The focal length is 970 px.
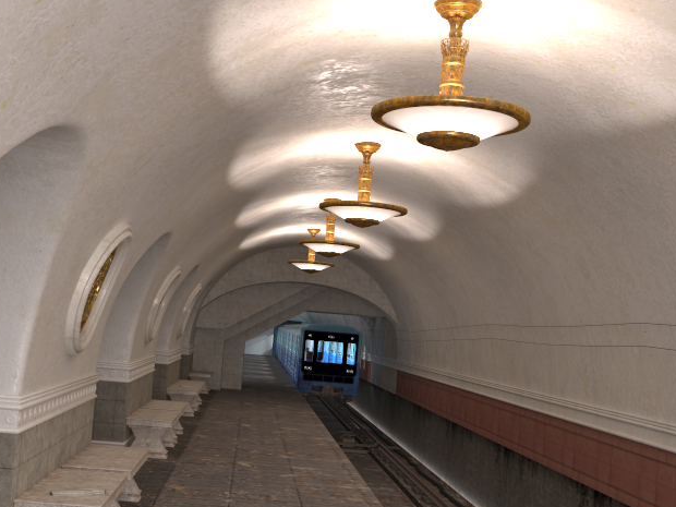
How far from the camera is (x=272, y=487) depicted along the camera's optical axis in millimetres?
11016

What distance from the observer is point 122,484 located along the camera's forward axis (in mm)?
7783

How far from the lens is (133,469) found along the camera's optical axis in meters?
8.49

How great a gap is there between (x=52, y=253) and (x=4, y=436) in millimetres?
1315

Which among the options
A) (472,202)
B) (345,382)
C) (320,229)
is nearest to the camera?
(472,202)

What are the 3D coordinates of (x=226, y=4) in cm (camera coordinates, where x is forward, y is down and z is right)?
(529, -135, -61)

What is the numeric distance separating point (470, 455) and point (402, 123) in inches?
488

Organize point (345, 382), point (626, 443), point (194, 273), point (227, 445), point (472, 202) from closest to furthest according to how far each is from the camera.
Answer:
point (626, 443)
point (472, 202)
point (227, 445)
point (194, 273)
point (345, 382)

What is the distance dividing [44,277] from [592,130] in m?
4.48

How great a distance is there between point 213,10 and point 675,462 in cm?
635

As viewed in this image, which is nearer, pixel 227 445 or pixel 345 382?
pixel 227 445

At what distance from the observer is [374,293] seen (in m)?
25.5

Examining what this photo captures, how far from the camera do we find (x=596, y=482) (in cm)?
1104

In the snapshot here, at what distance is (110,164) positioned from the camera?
6.44 metres

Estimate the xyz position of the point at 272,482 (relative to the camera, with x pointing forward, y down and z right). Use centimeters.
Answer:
(1140, 273, -79)

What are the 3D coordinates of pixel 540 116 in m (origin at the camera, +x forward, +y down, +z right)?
(8.34, -1.16, 1.70)

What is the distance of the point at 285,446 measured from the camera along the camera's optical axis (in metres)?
15.0

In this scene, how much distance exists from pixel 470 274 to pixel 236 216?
3876 millimetres

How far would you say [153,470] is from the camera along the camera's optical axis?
37.8 ft

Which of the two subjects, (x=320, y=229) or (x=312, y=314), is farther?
(x=312, y=314)

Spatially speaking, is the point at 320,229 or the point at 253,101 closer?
the point at 253,101

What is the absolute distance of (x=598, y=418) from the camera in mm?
11143

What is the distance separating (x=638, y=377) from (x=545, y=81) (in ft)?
12.8
